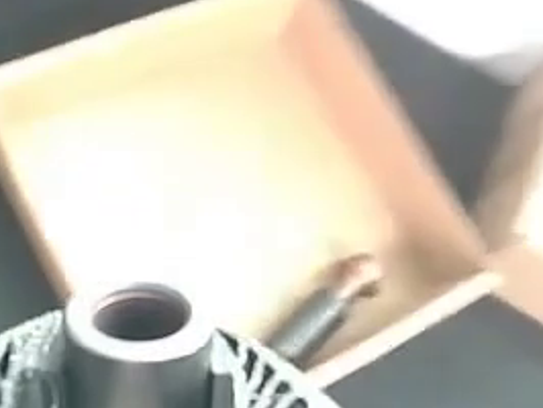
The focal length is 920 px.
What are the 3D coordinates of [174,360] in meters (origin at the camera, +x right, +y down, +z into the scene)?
(-0.012, 0.020, 0.116)

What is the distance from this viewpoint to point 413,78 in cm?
48.5

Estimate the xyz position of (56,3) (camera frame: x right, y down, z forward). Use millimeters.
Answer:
(-101, -95, 426)

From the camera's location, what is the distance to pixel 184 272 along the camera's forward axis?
1.278 ft

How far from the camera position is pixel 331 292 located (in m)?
0.401

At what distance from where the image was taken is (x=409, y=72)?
0.486 meters

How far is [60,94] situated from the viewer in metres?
0.382

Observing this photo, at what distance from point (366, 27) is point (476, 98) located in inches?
2.63

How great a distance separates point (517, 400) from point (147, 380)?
13.54 inches

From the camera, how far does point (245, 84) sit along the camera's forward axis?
0.435m

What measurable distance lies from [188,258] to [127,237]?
28 millimetres

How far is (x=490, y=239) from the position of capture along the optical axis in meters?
0.426

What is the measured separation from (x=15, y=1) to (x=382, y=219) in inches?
7.75

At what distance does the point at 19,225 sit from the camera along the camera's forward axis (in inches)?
14.85

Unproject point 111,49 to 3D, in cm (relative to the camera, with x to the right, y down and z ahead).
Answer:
(-6.6, -6.4, 38.0)

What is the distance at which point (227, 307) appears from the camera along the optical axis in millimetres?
390

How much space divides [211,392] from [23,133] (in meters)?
0.283

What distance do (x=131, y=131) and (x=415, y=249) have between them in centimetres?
13.8
